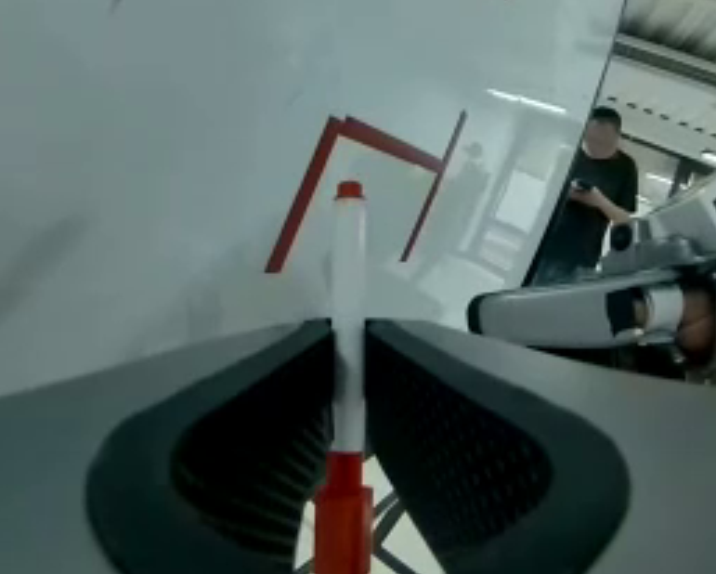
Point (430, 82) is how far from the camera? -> 229 millimeters.
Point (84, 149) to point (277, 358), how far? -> 81 millimeters.
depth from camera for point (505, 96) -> 337 millimeters.
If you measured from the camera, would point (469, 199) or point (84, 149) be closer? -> Point (84, 149).
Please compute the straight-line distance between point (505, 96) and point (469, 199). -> 102 millimeters.
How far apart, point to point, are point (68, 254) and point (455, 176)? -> 280 millimeters.
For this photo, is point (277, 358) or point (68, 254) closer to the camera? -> Point (277, 358).
